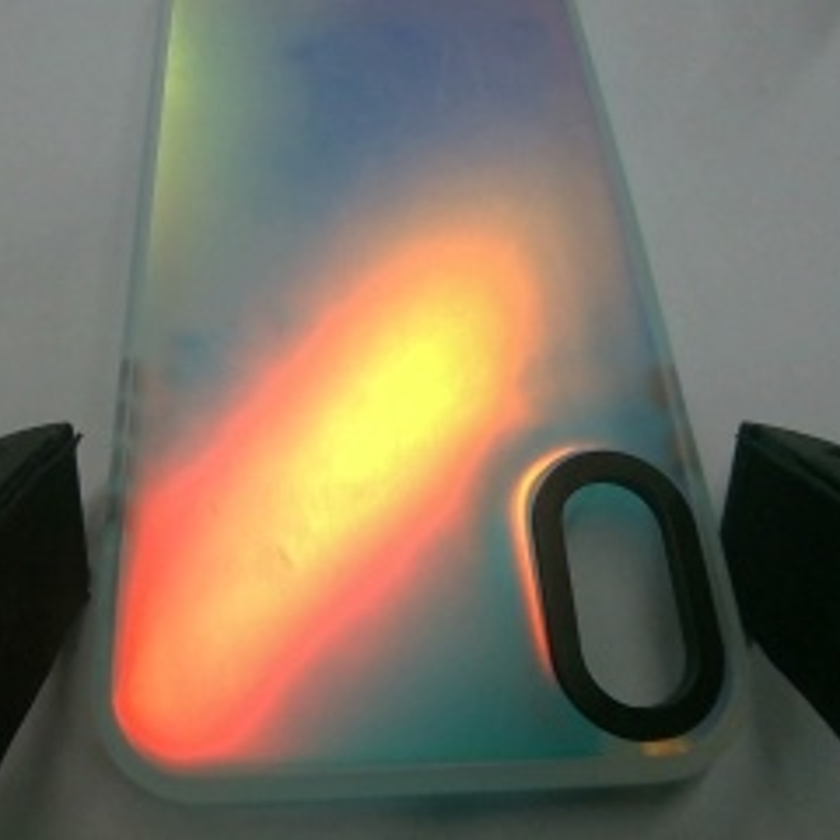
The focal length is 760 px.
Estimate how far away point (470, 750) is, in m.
0.084
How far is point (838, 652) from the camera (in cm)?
7.3
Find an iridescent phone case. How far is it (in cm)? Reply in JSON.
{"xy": [397, 383], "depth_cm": 10.0}
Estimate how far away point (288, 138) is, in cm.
13.2
